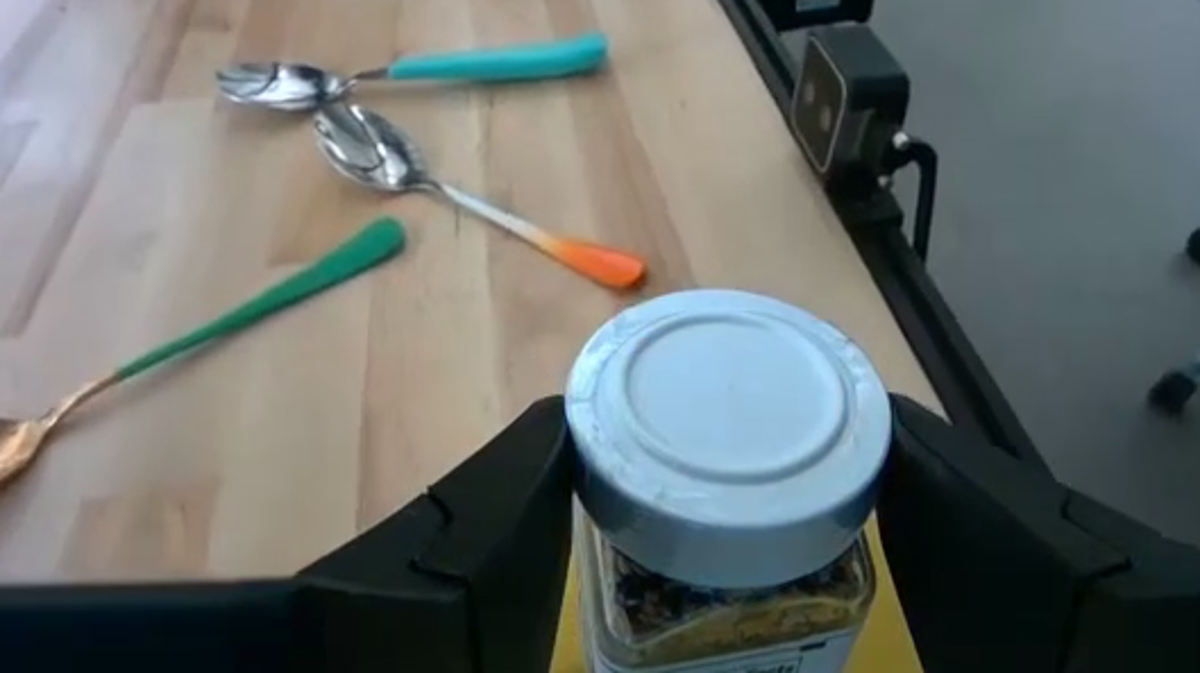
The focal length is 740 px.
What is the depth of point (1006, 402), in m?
0.236
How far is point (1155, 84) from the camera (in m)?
1.749
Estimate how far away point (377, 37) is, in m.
0.410
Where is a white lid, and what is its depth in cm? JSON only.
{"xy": [727, 393], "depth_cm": 9.7}
